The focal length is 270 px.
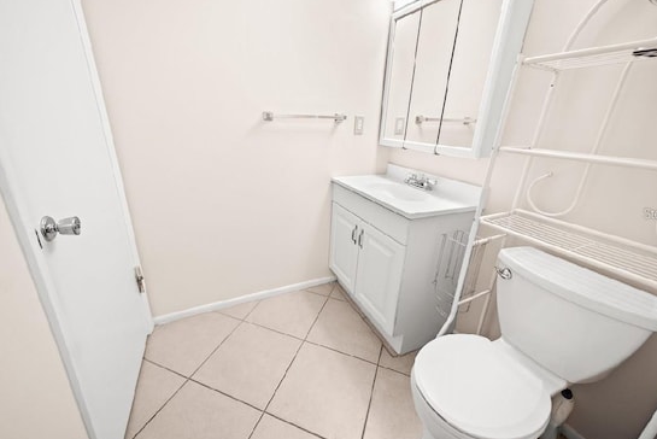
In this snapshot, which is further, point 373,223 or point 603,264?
point 373,223

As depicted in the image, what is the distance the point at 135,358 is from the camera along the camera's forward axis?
1267 millimetres

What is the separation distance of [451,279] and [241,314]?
1275 millimetres

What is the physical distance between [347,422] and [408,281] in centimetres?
66

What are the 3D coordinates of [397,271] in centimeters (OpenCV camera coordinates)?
(33, 25, 134)

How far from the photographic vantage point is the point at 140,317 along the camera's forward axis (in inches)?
55.5

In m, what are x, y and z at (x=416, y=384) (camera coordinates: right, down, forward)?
(0.28, 0.53, 0.92)

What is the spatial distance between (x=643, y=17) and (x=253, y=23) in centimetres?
147

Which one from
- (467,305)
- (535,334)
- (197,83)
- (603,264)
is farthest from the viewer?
(467,305)

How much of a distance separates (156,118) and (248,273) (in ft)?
3.41

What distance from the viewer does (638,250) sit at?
0.94m

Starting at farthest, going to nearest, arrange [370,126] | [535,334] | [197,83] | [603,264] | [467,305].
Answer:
[370,126] > [467,305] > [197,83] > [535,334] > [603,264]

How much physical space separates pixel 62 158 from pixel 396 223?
1.24 m

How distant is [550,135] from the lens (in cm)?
111

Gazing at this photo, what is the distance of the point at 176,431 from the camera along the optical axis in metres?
1.11

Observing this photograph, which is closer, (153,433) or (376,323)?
(153,433)

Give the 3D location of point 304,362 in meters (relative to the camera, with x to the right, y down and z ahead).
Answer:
(-0.13, 0.74, 1.44)

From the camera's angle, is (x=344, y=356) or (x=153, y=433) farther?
(x=344, y=356)

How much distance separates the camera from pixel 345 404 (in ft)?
4.12

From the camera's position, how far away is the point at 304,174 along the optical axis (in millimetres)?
1726

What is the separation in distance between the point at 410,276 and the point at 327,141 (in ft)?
3.11

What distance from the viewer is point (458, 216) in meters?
1.33

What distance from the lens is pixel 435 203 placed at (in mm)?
1410
